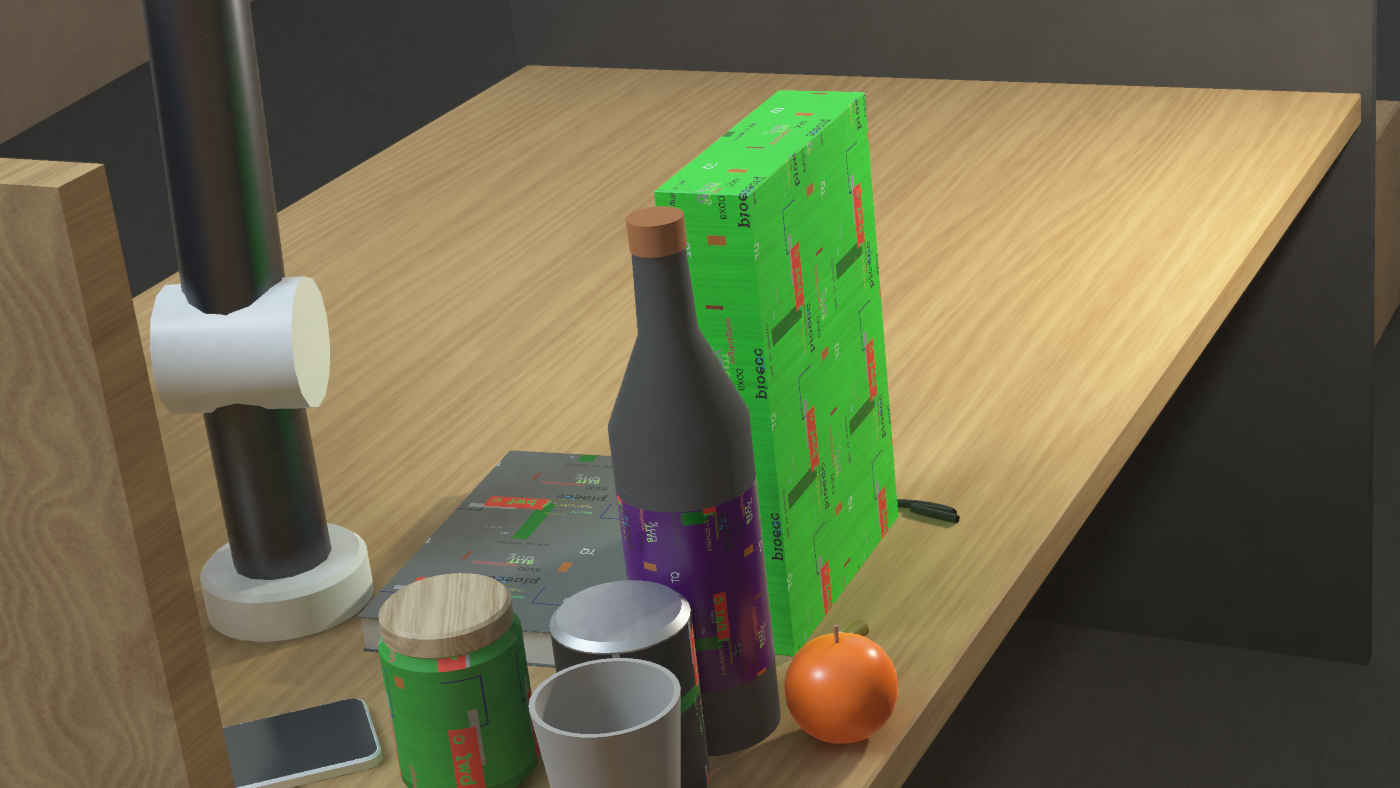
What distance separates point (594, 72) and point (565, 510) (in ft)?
3.69

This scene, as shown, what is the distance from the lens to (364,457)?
1.75 meters

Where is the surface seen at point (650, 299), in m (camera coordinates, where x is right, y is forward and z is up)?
(-0.025, 1.249, 0.049)

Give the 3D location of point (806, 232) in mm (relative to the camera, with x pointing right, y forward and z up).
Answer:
(61, 1386, 92)

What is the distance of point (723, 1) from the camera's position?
253.4 centimetres

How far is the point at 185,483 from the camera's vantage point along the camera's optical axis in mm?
1737

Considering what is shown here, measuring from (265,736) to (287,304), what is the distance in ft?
0.83

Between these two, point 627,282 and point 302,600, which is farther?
point 627,282

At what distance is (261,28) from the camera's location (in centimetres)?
552.5

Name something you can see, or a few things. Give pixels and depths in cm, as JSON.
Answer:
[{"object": "bottle", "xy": [693, 488], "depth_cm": 126.5}, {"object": "jar", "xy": [457, 684], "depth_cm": 127.6}]

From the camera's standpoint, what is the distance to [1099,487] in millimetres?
1624

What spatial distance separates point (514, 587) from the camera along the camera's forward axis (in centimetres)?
148.4

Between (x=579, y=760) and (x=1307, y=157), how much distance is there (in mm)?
1195

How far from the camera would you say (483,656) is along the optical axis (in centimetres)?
127.8

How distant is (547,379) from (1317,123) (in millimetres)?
807

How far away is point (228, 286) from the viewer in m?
1.44

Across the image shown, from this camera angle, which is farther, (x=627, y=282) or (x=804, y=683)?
(x=627, y=282)

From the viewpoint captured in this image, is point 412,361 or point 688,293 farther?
point 412,361
